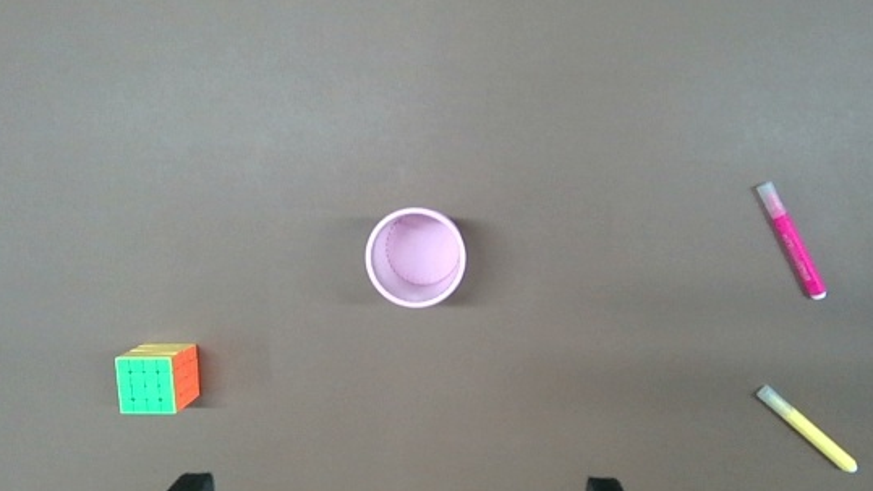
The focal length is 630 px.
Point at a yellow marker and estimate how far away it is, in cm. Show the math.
Location: (768, 394)
Edges: (759, 388), (855, 471)
Size in pixels = √((855 − 759)² + (471 − 388)²) = 127 px
Actual size ≈ 13.6 cm
Distance from the camera = focal length × actual size / size in pixels = 630 × 13.6 / 127 = 67.5 cm
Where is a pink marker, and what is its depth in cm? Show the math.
Location: (786, 230)
Edges: (764, 184), (820, 299)
Size in pixels = √((820 − 764)² + (299 − 184)²) = 128 px
Actual size ≈ 13.2 cm
Distance from the camera = focal length × actual size / size in pixels = 630 × 13.2 / 128 = 65.0 cm
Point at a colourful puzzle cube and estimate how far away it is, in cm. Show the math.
Location: (156, 373)
Edges: (157, 344), (157, 414)
Size in pixels = 414 − 344 = 70 px
Actual size ≈ 7.3 cm
Distance from the camera = focal length × actual size / size in pixels = 630 × 7.3 / 70 = 65.7 cm
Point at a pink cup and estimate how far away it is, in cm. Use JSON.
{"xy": [415, 247], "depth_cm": 65.5}
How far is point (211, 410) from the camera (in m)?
0.698
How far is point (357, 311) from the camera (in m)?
0.674
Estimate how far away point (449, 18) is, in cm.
62.8
